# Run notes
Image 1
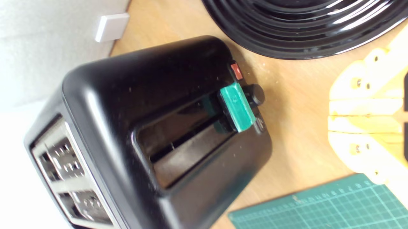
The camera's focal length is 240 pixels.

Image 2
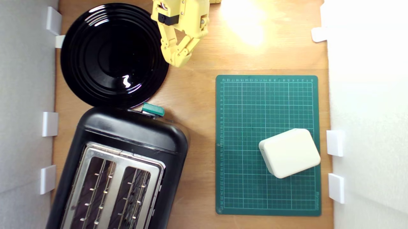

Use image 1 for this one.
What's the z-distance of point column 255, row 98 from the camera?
14.2 in, roughly.
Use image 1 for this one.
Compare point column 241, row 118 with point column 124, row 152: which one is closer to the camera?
The closer one is point column 124, row 152.
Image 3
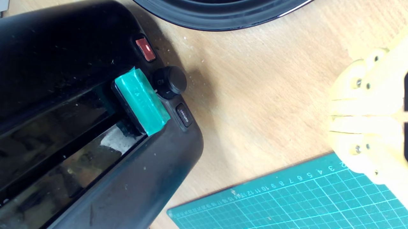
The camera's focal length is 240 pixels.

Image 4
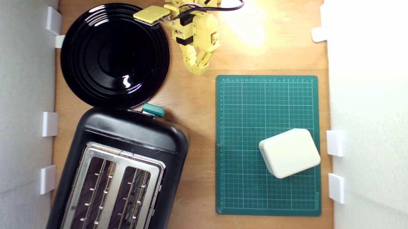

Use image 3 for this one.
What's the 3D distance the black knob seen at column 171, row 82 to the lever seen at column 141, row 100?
Looks like 2.2 in.
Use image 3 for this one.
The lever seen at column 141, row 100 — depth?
Its depth is about 8.7 in.
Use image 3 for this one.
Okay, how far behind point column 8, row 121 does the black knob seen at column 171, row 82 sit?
The black knob seen at column 171, row 82 sits 4.2 in further back.
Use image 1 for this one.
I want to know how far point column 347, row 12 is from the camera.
Around 11.6 in.
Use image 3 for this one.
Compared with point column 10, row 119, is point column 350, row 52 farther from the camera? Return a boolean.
true
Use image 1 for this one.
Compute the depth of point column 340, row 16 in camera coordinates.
Roughly 11.9 in from the viewpoint.
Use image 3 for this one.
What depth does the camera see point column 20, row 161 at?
It's about 6.3 in away.
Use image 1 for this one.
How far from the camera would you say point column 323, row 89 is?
Roughly 14.2 in from the viewpoint.
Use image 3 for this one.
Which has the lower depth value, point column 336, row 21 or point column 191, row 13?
Point column 336, row 21, by the look of it.
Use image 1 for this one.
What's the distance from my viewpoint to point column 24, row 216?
The depth is 21.4 in.
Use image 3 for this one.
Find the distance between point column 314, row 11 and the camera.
Around 8.8 in.
